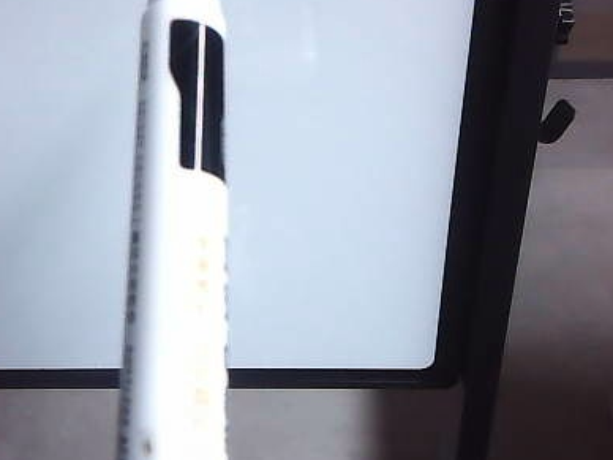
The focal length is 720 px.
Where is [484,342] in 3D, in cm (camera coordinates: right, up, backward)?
(10.9, -6.9, -45.5)

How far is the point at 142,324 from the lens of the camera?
0.094m

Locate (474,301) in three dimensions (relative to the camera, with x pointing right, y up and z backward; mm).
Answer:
(100, -43, -442)

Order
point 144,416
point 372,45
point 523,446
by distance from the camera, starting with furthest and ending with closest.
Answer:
1. point 523,446
2. point 372,45
3. point 144,416

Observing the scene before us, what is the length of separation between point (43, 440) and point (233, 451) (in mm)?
378

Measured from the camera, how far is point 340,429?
1440 millimetres

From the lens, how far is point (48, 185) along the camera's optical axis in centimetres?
40.4

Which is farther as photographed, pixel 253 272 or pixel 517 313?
pixel 517 313

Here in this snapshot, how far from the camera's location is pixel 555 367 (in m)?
1.617

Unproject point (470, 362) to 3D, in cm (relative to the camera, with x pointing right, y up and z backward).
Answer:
(10.2, -8.3, -46.3)

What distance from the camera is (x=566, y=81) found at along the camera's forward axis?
3308mm

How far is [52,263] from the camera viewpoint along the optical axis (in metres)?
0.428

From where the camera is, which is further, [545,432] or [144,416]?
[545,432]

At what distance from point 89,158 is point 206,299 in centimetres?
32.4

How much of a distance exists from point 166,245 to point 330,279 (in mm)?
353

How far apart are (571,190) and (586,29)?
1.122 m

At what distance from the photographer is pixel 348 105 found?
1.292ft

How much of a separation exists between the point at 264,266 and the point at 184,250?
343 millimetres

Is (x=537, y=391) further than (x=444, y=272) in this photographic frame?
Yes

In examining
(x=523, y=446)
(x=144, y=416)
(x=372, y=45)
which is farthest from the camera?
(x=523, y=446)

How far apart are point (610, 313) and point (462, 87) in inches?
61.12

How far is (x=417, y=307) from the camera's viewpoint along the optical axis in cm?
46.2

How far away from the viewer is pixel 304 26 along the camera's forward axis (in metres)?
0.372
